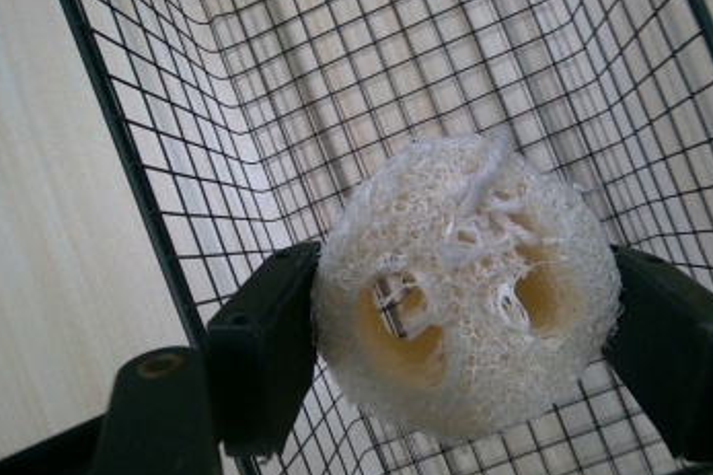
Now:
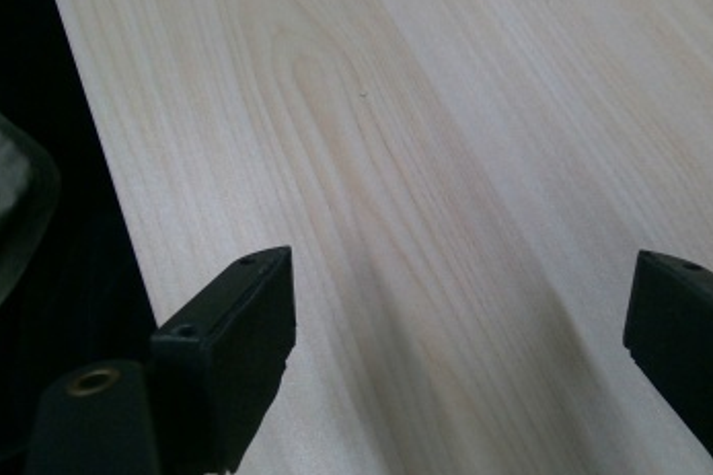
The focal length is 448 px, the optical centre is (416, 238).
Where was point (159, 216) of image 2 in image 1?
out of view
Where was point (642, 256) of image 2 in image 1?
on the gripper
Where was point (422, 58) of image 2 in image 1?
out of view
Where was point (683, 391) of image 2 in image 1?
on the gripper
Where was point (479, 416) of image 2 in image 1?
out of view
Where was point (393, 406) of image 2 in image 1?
out of view
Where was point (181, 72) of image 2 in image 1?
out of view
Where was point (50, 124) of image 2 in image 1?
out of view
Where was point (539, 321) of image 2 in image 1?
out of view
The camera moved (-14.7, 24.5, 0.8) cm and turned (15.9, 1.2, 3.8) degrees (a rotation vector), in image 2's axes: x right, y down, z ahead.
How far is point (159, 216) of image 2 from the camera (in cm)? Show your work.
Match in image 1: out of view, so can't triangulate
Depth by eye: about 14.0 cm
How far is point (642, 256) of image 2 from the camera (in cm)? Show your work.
Match in image 1: it moves with the camera, so can't triangulate
Depth by eye: about 8.9 cm
